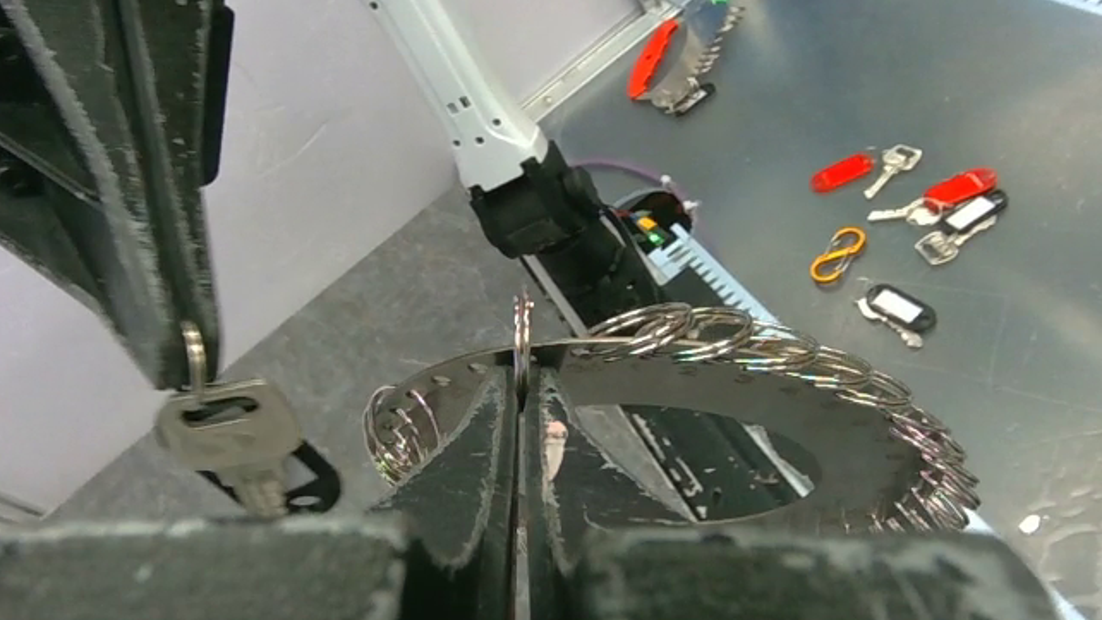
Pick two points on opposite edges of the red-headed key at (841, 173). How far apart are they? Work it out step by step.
True span ~ 5.0 cm
Endpoints: (812, 188), (872, 158)
Span in the image = sqrt((872 - 812)**2 + (188 - 158)**2) = 67 px
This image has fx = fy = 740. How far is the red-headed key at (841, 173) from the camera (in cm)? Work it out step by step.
Depth = focal length * true span / span in the image = 740 * 5.0 / 67 = 55.2 cm
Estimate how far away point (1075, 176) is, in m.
0.492
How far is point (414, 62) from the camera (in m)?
0.515
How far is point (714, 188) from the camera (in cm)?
65.5
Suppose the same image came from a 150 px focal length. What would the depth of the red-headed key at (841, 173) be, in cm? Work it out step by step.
Depth = focal length * true span / span in the image = 150 * 5.0 / 67 = 11.2 cm
